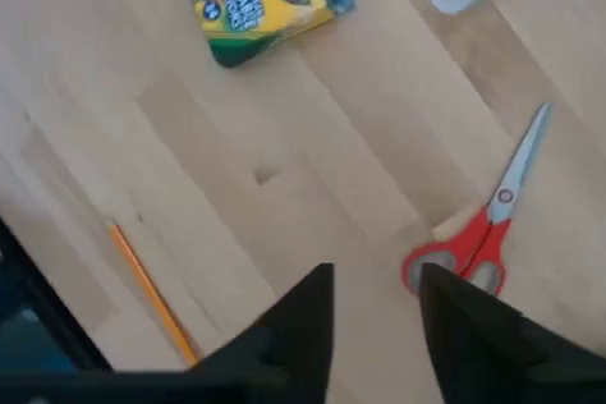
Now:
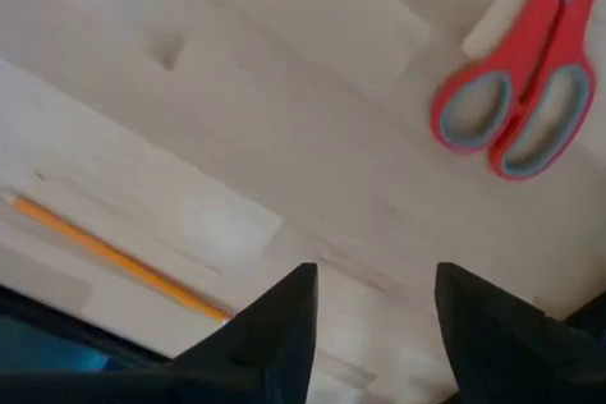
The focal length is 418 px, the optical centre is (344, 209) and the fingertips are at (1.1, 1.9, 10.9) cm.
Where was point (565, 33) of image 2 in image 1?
[490, 243]
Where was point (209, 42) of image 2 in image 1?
[289, 178]
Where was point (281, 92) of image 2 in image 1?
[318, 221]
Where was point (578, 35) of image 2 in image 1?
[497, 246]
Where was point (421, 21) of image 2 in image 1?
[413, 210]
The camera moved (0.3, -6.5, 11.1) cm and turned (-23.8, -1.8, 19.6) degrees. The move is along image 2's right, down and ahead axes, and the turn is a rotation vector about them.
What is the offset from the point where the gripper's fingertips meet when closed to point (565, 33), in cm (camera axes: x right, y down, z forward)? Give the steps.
In image 1: (490, 243)
Lens distortion: small
With the camera's turn undone = (490, 243) rotated by (23.8, 1.8, -19.6) degrees = (489, 6)
Disparity in x = 489 − 565 = -76 px
Pixels from centre = 489 − 344 = 145 px
Depth = (focal length × move right − pixels from centre × move ahead) / disparity = (418 × 0.3 − 145 × 11.1) / (-76) = (125.4 − 1609.5) / (-76) = -1484.1 / (-76) = 19.5 cm
Right of the camera ≈ 10.5 cm
Down from the camera ≈ -8.3 cm
Offset = (right, down, depth) − fingertips = (10.5, -8.3, 19.5) − (1.1, 1.9, 10.9) = (9.4, -10.2, 8.6) cm
Between the fingers? no
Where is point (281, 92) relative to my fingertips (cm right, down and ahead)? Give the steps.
In image 1: (318, 221)
Lens distortion: small
With the camera's turn undone = (318, 221) rotated by (23.8, 1.8, -19.6) degrees = (304, 49)
Disparity in y = 49 − 92 = -43 px
Pixels from centre = 49 − 209 = -160 px
Depth = (focal length × move down − pixels from centre × move ahead) / disparity = (418 × (-6.5) − (-160) × 11.1) / (-43) = (-2717 − (-1776)) / (-43) = -941 / (-43) = 21.9 cm
Right of the camera = (x − centre x) × depth / focal length = (281 − 344) × 21.9 / 418 = -3.3 cm
Down from the camera = (y − centre y) × depth / focal length = (92 − 209) × 21.9 / 418 = -6.1 cm
Offset = (right, down, depth) − fingertips = (-3.3, -6.1, 21.9) − (1.1, 1.9, 10.9) = (-4.4, -8.0, 11.0) cm
Between the fingers? no
